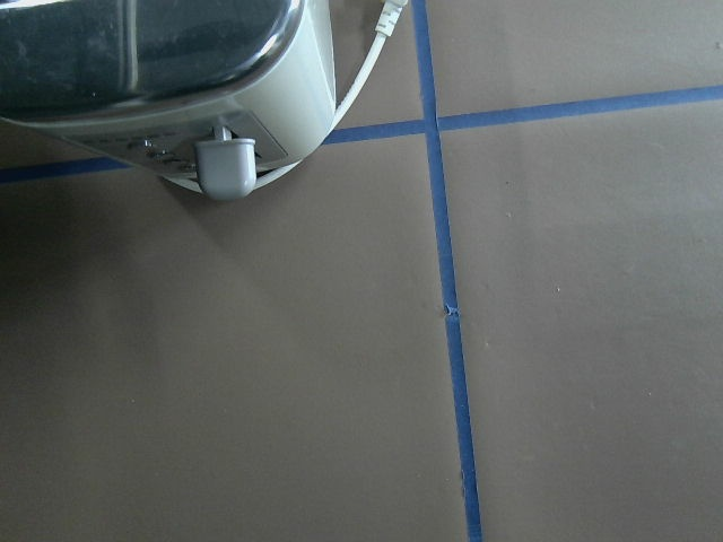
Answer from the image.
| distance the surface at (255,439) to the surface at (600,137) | 33 centimetres |
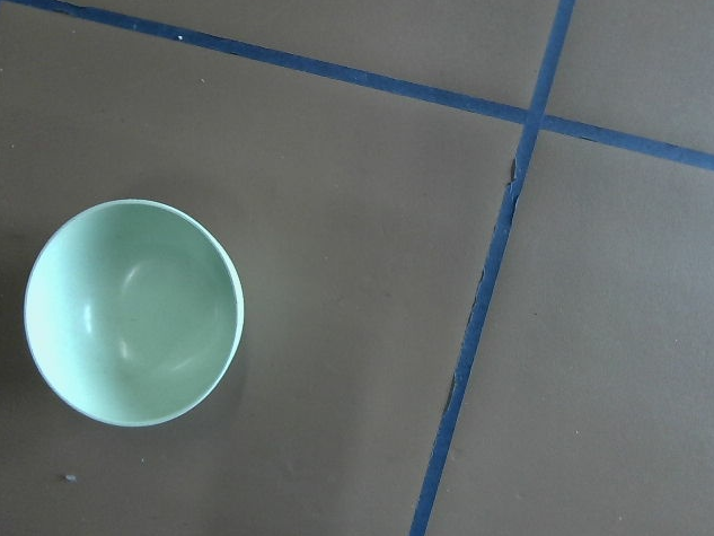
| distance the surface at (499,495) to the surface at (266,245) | 23 centimetres |
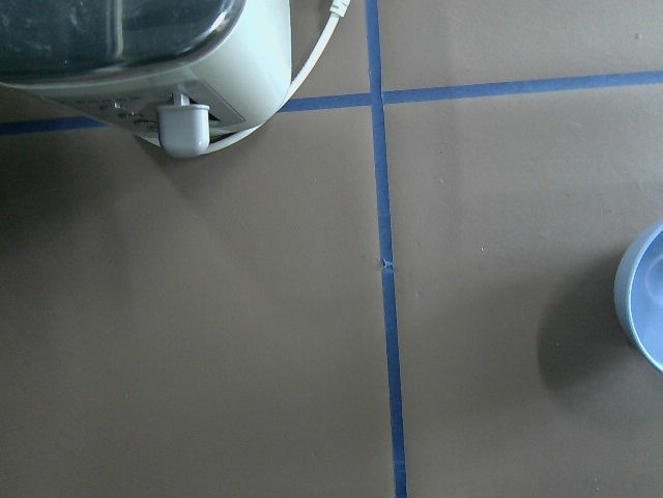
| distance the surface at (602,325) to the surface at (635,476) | 13 centimetres |
